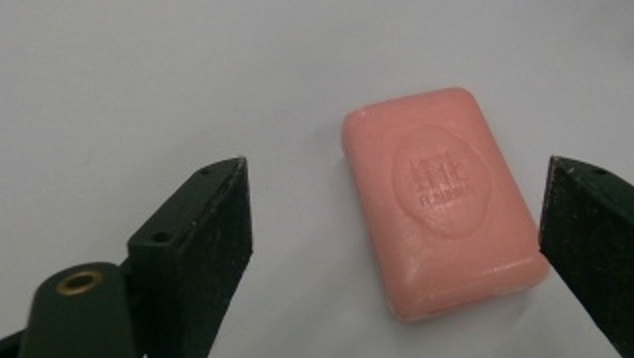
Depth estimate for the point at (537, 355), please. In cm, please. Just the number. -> 14.1
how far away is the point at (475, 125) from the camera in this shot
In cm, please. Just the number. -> 15.3
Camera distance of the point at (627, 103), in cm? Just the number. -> 18.0
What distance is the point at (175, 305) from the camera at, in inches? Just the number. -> 2.8
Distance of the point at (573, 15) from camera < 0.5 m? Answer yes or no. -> Yes
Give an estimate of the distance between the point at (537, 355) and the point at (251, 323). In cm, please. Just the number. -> 9.8
